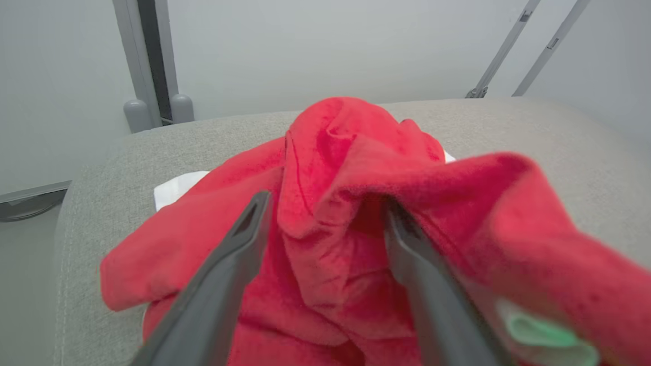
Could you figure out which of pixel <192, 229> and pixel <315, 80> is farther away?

pixel <315, 80>

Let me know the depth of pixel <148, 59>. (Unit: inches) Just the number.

18.8

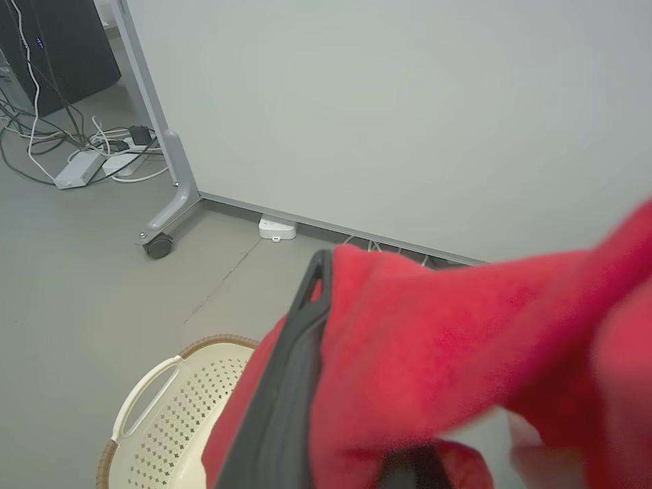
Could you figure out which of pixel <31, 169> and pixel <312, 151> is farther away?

pixel <31, 169>

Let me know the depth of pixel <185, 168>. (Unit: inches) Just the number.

32.5

